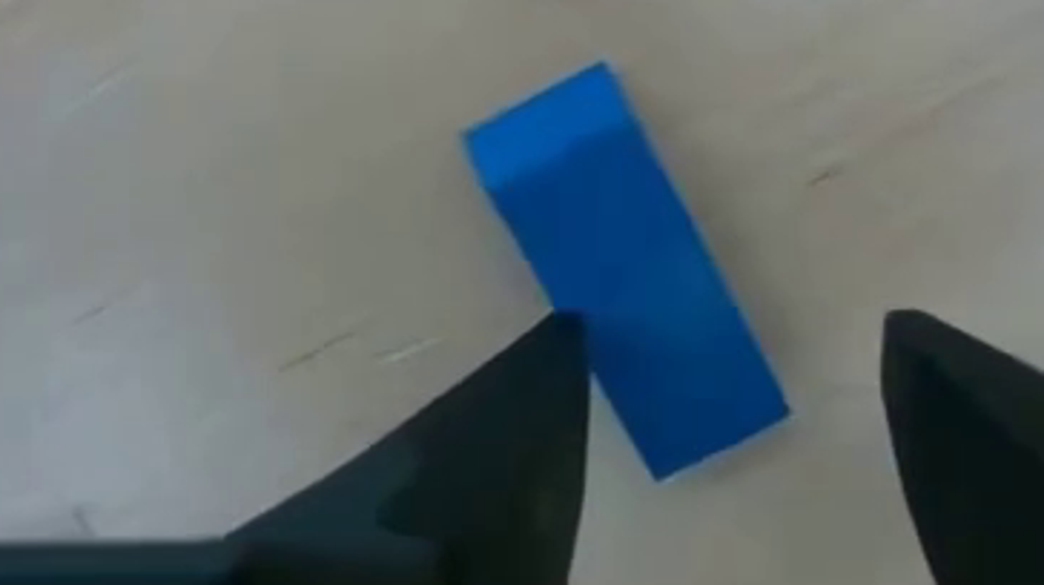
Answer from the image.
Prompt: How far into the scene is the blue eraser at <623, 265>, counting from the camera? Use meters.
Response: 0.102m.

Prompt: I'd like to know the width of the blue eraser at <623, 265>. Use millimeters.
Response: 18mm.

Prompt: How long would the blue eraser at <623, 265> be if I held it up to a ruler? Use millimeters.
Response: 46mm.

